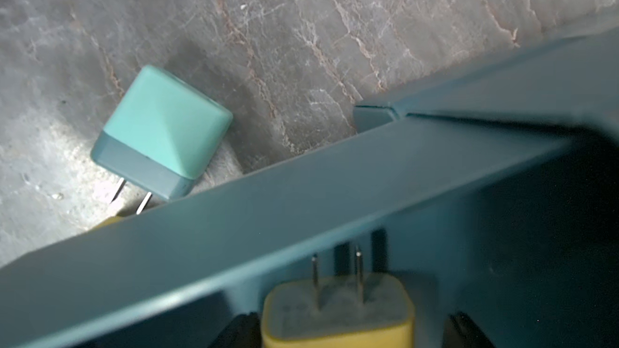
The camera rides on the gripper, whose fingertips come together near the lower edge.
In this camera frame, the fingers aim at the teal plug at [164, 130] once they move up.
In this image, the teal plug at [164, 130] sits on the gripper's left.
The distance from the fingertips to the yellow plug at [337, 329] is 0.6 in.
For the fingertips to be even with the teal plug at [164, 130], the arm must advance 2.5 in.
